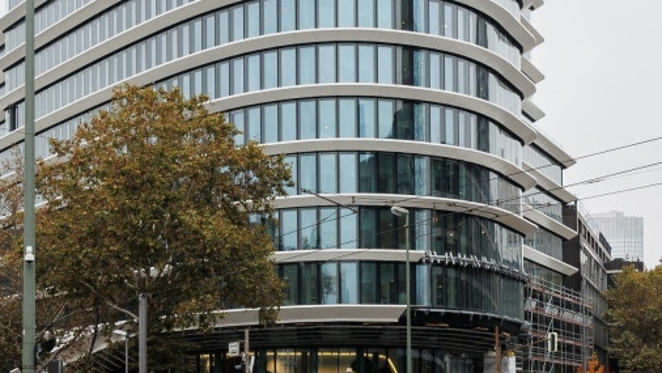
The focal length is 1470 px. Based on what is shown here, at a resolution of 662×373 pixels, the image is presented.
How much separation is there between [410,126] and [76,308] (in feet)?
71.9

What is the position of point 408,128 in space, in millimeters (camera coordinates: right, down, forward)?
(3748, -2801, 71659)

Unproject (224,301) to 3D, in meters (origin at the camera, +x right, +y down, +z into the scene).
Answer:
(-4.21, 4.54, 57.77)

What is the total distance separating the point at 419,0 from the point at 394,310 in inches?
604

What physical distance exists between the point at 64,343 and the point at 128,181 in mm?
16350

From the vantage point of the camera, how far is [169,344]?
59517mm

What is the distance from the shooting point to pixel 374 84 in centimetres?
7066

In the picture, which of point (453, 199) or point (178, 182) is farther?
point (453, 199)

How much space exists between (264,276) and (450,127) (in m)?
22.3

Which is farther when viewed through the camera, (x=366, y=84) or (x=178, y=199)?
(x=366, y=84)

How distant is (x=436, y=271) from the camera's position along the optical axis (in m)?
71.6

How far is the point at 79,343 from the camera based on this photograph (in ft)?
210

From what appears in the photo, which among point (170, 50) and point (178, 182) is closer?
point (178, 182)

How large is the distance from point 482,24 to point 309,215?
14474 millimetres

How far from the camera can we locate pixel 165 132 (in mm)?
52127

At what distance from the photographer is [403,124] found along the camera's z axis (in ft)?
234

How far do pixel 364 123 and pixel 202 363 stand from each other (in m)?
15.3

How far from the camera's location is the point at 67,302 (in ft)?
188

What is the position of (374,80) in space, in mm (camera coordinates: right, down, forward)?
(2087, -5103, 70844)

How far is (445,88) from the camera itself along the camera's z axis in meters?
73.1

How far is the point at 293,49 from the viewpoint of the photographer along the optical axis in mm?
71670
